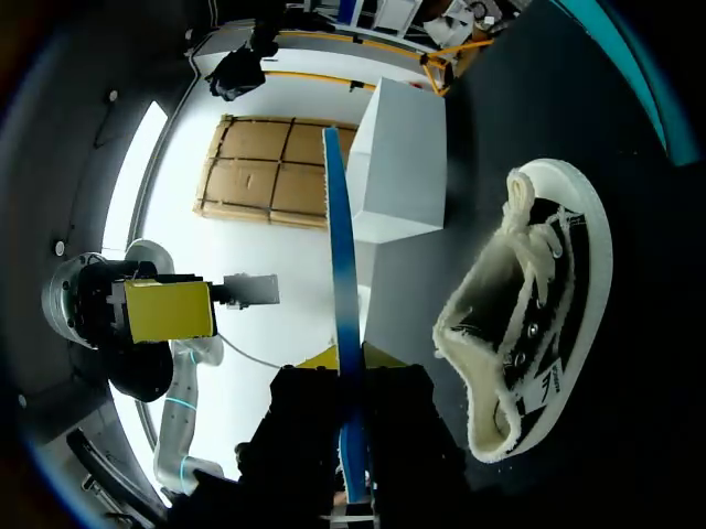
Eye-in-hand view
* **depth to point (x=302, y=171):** 1.43 m
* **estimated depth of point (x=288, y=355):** 1.50 m
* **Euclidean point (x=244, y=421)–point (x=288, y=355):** 0.76 m
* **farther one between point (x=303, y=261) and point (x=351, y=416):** Point (x=303, y=261)
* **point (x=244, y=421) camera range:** 1.39 m
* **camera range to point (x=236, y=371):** 1.42 m
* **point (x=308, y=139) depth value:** 1.45 m
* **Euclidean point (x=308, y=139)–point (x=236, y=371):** 1.75 m
